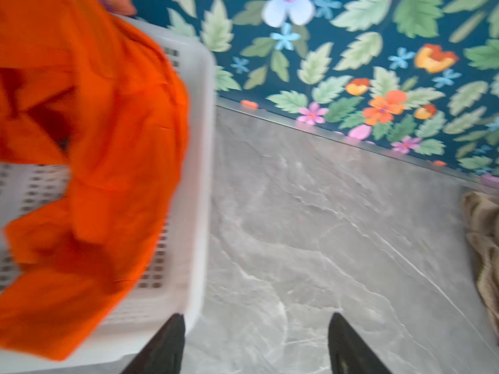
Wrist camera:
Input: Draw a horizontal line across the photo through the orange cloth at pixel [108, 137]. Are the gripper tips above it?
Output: No
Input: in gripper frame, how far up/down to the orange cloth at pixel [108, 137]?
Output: Up 3.8cm
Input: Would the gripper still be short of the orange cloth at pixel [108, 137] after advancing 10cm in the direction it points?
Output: Yes
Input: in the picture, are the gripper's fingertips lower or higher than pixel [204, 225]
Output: Lower
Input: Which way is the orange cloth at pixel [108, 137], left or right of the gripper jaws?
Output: Left
